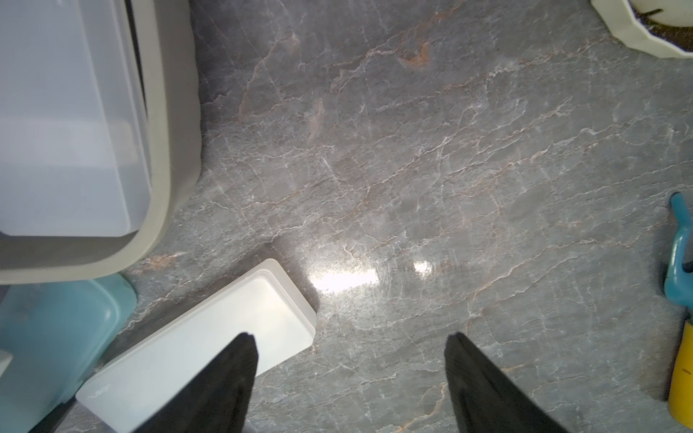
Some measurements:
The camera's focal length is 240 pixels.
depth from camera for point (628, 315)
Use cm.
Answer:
21.9 centimeters.
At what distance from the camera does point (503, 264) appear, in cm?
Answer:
20.1 centimeters.
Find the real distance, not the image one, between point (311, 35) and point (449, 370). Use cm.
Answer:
18.3 centimeters.
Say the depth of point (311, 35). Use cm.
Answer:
15.4 centimeters.
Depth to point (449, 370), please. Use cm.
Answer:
9.3 centimeters.
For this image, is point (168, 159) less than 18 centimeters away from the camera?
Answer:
Yep.
